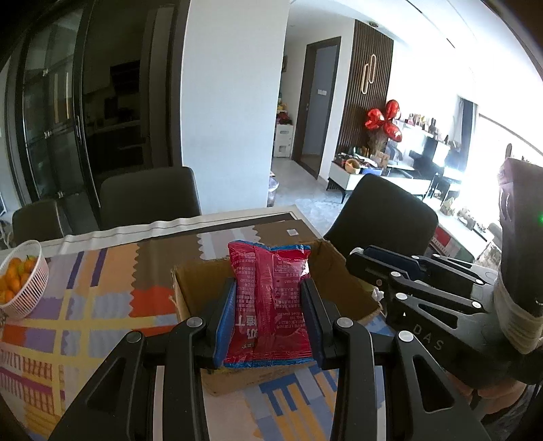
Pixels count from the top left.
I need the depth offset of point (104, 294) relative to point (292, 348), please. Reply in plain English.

The depth of point (104, 294) minus the depth of point (292, 348) comes out to 24 cm.

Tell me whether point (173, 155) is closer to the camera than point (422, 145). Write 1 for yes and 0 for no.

1

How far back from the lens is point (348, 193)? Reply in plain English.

The estimated depth of point (348, 193) from the camera is 242 cm.

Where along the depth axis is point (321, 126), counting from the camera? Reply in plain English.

Seen from the camera, point (321, 126) lies at a depth of 296 cm.

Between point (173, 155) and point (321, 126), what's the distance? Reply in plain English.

Point (173, 155) and point (321, 126) sit about 260 cm from each other.

